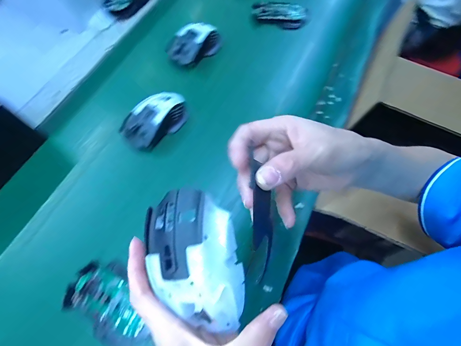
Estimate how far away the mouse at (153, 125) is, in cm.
39.9
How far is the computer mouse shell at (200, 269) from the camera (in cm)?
18.6
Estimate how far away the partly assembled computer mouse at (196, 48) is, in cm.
46.7
